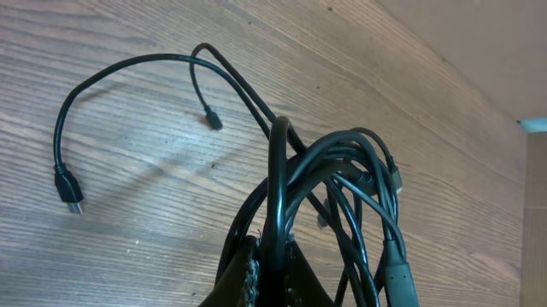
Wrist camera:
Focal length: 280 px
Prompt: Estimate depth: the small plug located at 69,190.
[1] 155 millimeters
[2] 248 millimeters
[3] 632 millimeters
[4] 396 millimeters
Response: 2

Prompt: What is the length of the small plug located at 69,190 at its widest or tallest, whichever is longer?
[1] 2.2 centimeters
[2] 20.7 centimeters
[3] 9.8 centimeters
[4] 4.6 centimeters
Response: 4

